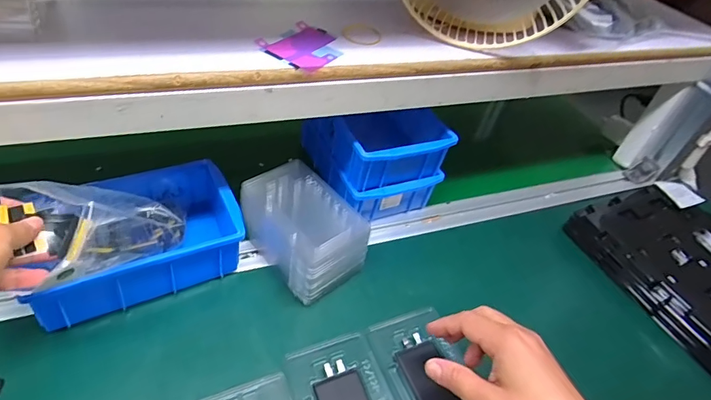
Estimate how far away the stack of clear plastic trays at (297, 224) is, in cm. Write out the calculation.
Edge pixels: (261, 174), (347, 279)
Actual span ≈ 15.6 cm
Apparent span = √((347 − 261)² + (279 − 174)²) = 136 px
Focal length ≈ 430 px
Depth = focal length × actual span / apparent span = 430 × 15.6 / 136 = 49.3 cm
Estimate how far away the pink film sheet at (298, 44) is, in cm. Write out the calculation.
Edge pixels: (256, 43), (333, 42)
Actual span ≈ 7.6 cm
Apparent span = √((333 − 256)² + (43 − 42)²) = 77 px
Depth = focal length × actual span / apparent span = 430 × 7.6 / 77 = 42.4 cm
